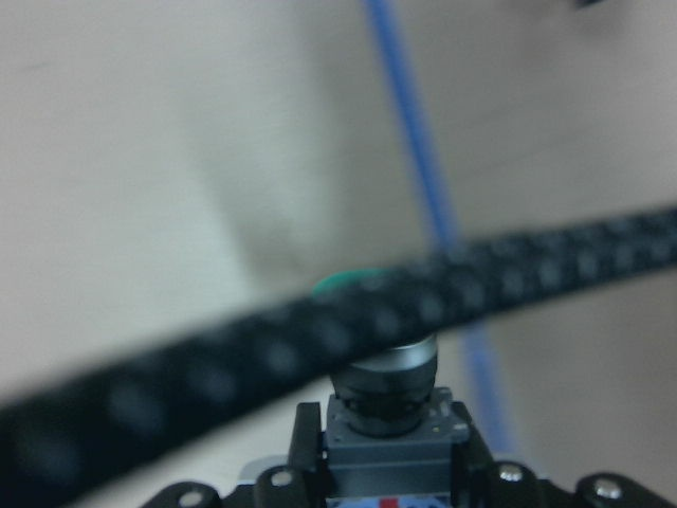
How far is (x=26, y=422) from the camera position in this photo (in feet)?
0.282

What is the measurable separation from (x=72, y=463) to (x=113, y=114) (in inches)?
6.52

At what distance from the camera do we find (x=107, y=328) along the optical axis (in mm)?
227

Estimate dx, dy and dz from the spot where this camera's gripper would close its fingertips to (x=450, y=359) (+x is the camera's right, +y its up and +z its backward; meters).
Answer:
(0.038, 0.009, -0.068)

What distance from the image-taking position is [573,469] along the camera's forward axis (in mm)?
238

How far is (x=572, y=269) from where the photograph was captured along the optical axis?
13.7cm

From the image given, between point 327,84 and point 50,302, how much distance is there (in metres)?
0.160

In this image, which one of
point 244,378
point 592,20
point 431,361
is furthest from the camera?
point 592,20

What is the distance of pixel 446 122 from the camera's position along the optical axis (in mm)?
210

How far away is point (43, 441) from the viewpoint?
8.5 cm

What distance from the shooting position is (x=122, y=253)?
0.221 meters

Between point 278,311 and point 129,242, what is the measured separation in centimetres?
13.0

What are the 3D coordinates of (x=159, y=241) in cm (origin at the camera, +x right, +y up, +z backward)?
(-8.2, 0.6, -22.0)

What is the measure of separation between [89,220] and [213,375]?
150 mm

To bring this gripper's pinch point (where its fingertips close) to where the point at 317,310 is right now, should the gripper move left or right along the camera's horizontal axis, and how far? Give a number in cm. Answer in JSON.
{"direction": "left", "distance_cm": 1.8}

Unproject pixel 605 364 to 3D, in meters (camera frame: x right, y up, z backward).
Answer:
(0.123, -0.050, -0.228)

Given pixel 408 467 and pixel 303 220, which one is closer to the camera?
pixel 408 467

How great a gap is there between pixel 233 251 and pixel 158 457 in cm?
13.1

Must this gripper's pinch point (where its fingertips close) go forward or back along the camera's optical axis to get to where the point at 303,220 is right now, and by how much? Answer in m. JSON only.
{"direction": "forward", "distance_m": 0.058}

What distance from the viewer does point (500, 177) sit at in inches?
8.42

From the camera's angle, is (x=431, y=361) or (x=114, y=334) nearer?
(x=431, y=361)

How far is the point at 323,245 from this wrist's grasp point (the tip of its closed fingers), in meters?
0.089

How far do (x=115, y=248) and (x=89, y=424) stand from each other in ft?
0.482

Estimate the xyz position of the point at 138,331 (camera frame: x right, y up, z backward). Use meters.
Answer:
(-0.094, -0.035, -0.227)

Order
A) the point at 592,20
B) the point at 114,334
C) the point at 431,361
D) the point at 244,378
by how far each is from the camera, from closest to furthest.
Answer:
the point at 244,378 < the point at 431,361 < the point at 592,20 < the point at 114,334

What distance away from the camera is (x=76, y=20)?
0.670ft

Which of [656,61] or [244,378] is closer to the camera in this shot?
[244,378]
